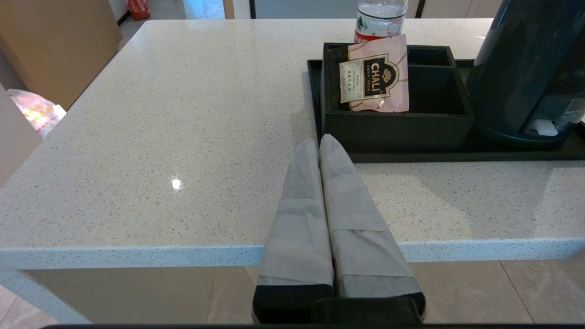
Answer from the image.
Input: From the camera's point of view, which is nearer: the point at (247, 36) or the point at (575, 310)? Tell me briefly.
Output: The point at (247, 36) is closer to the camera.
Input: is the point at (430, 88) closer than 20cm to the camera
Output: No.
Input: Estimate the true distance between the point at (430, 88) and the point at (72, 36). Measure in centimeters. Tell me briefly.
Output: roughly 224.6cm
